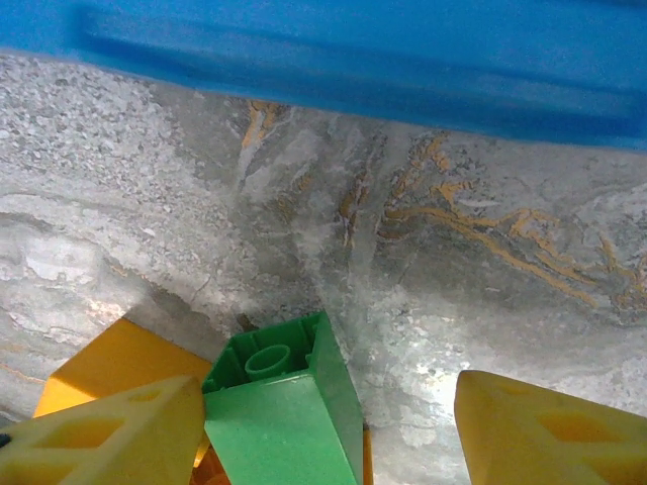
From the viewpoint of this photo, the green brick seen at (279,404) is 9 cm away.
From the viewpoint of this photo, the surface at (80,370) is 10 cm away.
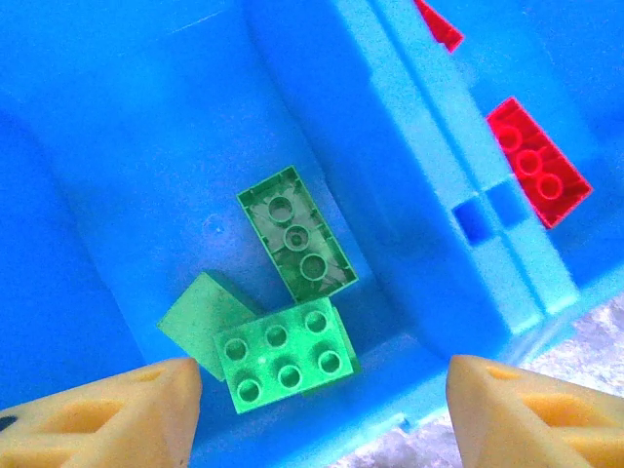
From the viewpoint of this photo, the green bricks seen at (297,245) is 19 cm away.
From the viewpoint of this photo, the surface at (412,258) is 14 cm away.
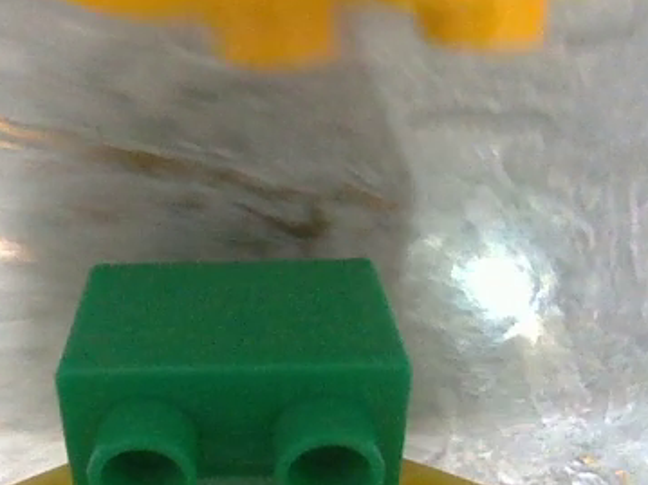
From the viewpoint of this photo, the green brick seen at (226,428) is 7 cm away.
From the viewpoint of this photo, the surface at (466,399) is 11 cm away.
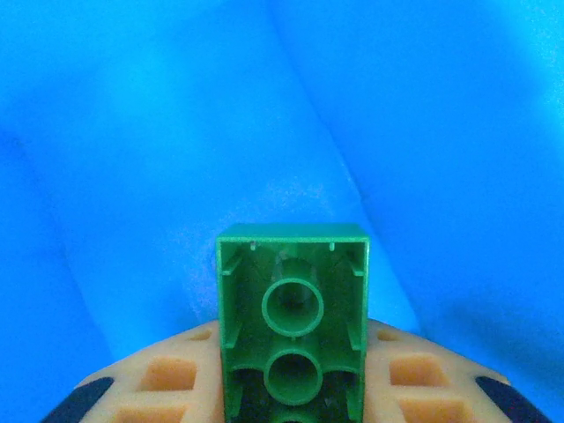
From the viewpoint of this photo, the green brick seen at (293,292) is 8 cm away.
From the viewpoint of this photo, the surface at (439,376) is 6 cm away.
